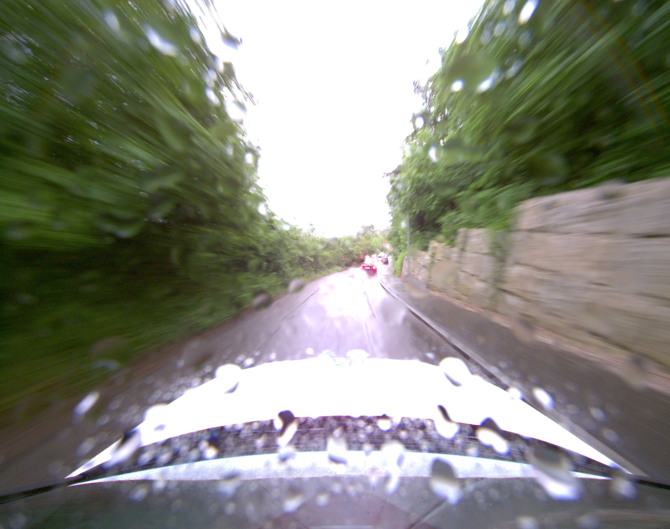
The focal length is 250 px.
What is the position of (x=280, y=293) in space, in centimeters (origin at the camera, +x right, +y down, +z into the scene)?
(-283, 143, 1202)

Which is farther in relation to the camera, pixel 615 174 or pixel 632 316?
pixel 615 174

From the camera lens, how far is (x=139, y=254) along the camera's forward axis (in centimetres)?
485

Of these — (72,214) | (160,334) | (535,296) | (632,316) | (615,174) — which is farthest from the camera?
(615,174)

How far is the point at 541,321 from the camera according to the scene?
465 centimetres

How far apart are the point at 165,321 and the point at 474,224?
8.60 m

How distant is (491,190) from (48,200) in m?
9.12

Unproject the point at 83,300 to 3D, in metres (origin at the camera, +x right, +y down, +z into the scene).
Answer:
(-3.32, 0.48, 3.24)

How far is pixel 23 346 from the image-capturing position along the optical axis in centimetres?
272

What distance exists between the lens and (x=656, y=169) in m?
3.78

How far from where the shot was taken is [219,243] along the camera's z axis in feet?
20.0

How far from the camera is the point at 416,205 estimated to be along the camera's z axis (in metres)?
13.3

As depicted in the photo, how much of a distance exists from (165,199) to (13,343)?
2.44 meters

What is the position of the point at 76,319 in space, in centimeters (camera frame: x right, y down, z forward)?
(-331, 70, 315)

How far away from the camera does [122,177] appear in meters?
3.08

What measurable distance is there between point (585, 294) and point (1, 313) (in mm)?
7440

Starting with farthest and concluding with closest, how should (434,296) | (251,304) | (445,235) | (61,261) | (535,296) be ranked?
(445,235) → (434,296) → (251,304) → (535,296) → (61,261)

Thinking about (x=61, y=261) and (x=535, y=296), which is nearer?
(x=61, y=261)

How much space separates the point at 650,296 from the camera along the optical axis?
3014 mm

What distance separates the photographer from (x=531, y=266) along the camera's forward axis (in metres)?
5.10

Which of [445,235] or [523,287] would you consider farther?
[445,235]

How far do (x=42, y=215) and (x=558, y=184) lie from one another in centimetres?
1006

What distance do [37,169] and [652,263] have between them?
7.02 metres
